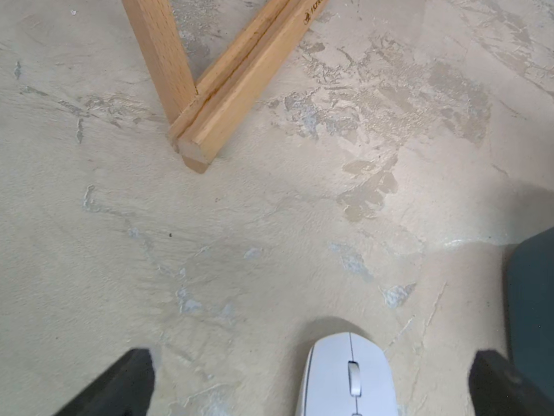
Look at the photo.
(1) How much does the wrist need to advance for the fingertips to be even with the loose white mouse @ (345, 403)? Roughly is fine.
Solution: 0.05 m forward.
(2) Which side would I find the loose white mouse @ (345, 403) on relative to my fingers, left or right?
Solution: The answer is right.
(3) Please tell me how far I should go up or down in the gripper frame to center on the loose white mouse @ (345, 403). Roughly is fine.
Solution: Move the gripper 0.09 m down.
